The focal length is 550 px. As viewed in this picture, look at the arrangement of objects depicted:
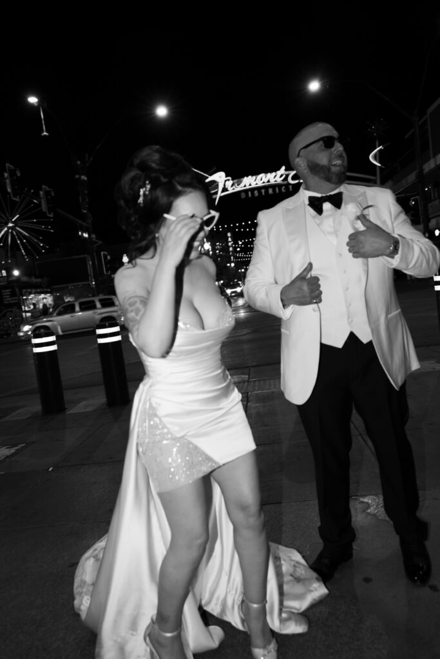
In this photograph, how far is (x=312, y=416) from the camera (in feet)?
9.14

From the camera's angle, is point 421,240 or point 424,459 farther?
point 424,459

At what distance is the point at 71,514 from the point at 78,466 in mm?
1105

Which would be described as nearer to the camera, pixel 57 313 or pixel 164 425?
pixel 164 425

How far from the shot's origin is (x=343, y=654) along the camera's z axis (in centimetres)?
217

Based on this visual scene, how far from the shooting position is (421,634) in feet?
7.25

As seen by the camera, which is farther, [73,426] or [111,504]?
[73,426]

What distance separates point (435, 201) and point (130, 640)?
43.0m

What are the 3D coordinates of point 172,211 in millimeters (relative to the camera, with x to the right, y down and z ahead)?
(-176, -441, 2037)

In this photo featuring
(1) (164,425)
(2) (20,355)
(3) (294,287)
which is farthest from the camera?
(2) (20,355)

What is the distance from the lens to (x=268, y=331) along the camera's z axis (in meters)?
14.0

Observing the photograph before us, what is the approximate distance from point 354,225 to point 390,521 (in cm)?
180

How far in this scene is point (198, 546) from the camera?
2.06 metres

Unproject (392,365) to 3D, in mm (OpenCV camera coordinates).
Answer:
(848, 176, 2691)

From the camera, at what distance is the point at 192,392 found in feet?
6.77

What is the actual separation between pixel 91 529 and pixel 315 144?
2735 mm

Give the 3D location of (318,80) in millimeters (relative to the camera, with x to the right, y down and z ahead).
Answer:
(3178, -8027, 17594)

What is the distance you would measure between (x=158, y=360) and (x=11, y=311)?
30838mm

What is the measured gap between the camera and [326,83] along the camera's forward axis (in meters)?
18.0

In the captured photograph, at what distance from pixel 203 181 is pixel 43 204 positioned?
18837 mm

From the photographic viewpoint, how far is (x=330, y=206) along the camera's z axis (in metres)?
2.76

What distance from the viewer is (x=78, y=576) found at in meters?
2.68

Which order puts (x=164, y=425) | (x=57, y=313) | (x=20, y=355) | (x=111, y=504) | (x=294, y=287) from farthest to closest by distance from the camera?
(x=57, y=313)
(x=20, y=355)
(x=111, y=504)
(x=294, y=287)
(x=164, y=425)
